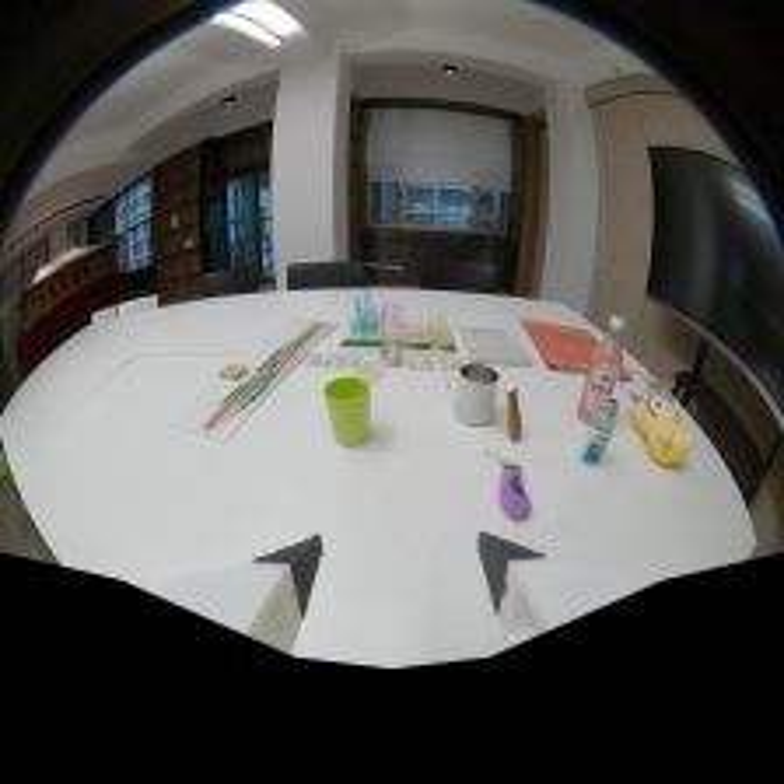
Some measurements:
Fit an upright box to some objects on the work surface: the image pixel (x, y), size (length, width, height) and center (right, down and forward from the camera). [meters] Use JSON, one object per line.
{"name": "purple eggplant toy", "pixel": [516, 502], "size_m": [0.111, 0.041, 0.034], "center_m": [0.156, 0.128, 0.384]}

